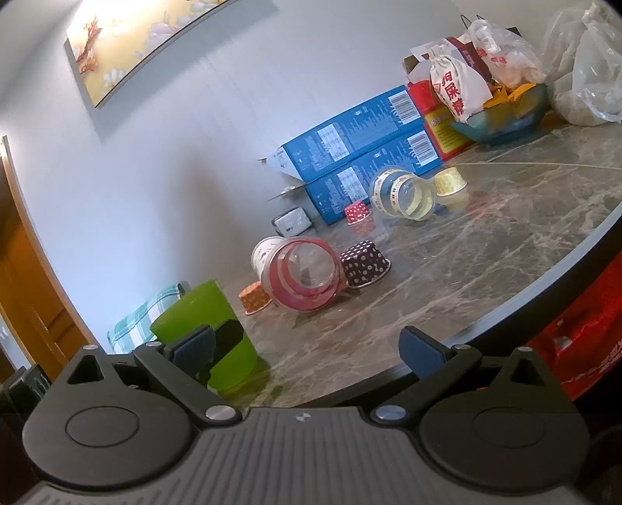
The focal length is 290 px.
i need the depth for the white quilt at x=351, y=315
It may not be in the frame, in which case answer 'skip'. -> skip
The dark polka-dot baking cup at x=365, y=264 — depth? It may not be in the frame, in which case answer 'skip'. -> 0.267 meters.
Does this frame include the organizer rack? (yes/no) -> no
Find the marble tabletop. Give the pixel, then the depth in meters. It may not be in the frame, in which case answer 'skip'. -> x=486, y=248, 0.199 meters
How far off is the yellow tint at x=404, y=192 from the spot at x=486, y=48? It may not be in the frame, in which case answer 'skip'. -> roughly 0.372 meters
